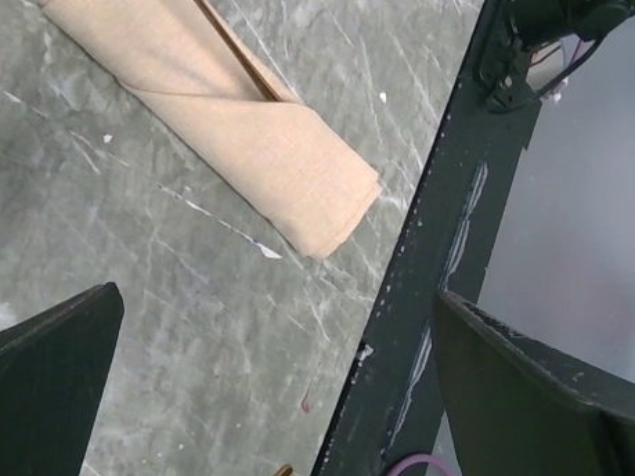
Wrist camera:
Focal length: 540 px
<question>tool tip to the black rail at column 462, row 179, distance please</question>
<answer>about 42.4 cm</answer>
<question>In the direction the gripper is pointing, how far off is the fork at column 216, row 22?</question>
<answer>about 25.3 cm</answer>
<question>Estimate how far the case at column 213, row 97 sits to the left or right of the gripper tips.</question>
<answer>left by 4.9 cm</answer>
<question>Is the fork at column 216, row 22 found on the right side of the jaws from the camera's view? (yes/no)</question>
<answer>no</answer>
<question>Going 10 cm along the direction the fingers point: short of the case at column 213, row 97 still? (yes/no)</question>
<answer>yes</answer>
